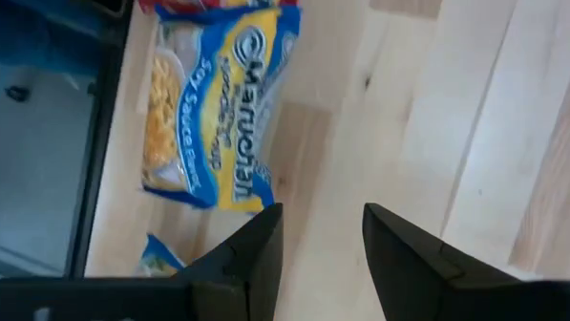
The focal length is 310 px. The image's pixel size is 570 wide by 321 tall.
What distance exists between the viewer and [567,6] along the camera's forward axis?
181 mm

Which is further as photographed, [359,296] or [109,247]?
[109,247]

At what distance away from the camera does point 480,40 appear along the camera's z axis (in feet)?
0.633

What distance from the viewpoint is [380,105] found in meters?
0.209

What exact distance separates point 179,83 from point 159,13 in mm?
54

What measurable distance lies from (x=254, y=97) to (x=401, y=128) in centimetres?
10.3

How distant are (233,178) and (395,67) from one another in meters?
0.130

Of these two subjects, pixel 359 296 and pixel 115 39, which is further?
pixel 115 39

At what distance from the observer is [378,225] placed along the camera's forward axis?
8.5 centimetres

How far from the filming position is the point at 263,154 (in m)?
0.229

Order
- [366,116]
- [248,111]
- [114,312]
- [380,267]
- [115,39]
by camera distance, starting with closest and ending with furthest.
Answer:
[114,312]
[380,267]
[248,111]
[366,116]
[115,39]

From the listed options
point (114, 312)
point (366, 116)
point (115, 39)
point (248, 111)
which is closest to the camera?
point (114, 312)

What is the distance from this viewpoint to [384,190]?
0.695 feet

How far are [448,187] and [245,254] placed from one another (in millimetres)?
179

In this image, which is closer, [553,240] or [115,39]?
[553,240]

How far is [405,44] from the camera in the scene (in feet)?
0.668

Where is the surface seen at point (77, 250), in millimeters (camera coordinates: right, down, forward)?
(-177, 77, 267)

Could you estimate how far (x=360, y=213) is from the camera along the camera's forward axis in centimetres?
21.7

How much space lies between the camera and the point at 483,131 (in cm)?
19.5

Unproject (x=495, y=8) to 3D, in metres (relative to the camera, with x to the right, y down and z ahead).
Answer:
(0.133, -0.097, 0.190)

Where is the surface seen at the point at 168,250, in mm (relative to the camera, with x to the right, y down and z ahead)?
(-85, 66, 226)

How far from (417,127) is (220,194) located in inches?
5.37

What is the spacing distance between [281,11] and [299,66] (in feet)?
0.199
